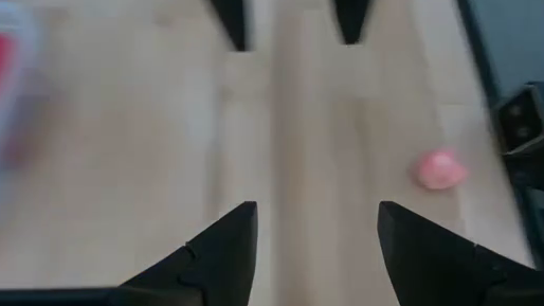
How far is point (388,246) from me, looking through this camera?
9.5 cm.
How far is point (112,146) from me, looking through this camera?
27.2 cm.
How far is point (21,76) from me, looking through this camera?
24.9 cm.
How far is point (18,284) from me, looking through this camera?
23.0 cm.
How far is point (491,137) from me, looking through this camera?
27.5 cm.
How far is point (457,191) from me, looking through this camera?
25.5 cm.
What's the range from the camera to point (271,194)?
25.5 cm.
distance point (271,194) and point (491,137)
18.9 cm.
